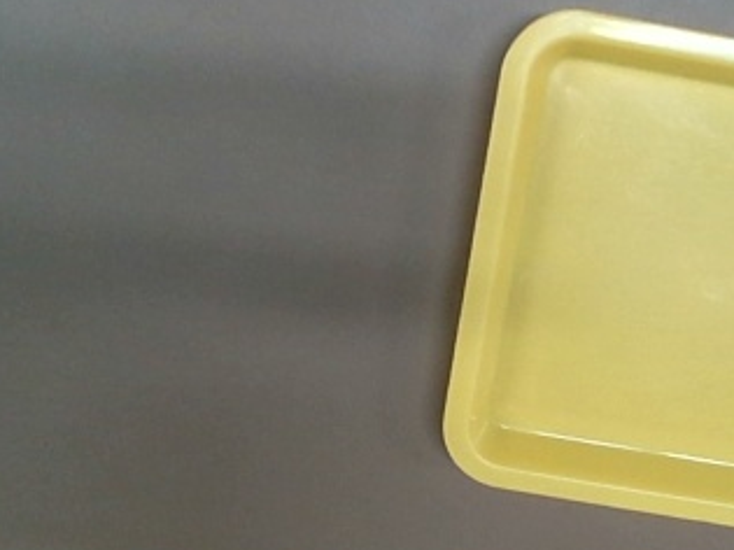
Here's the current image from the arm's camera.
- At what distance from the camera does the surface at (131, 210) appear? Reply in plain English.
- Approximately 52.9 centimetres.
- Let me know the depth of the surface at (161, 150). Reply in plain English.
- Somewhere near 51.7 centimetres.
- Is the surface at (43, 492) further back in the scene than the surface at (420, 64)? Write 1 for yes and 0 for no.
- 1
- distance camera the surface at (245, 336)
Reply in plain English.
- About 53.9 centimetres from the camera.
